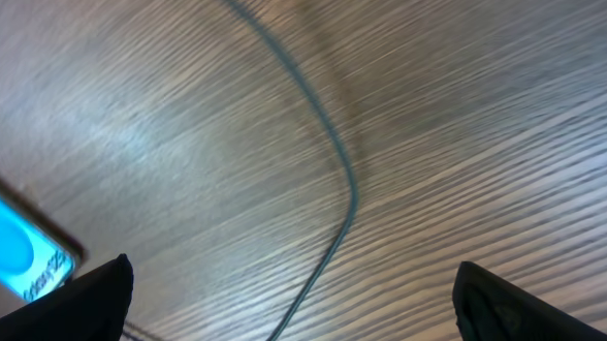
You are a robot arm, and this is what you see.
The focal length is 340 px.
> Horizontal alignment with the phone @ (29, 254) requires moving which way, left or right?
left
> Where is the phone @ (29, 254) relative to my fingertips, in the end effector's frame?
19.4 cm to the left, 9.7 cm down, 11.7 cm forward
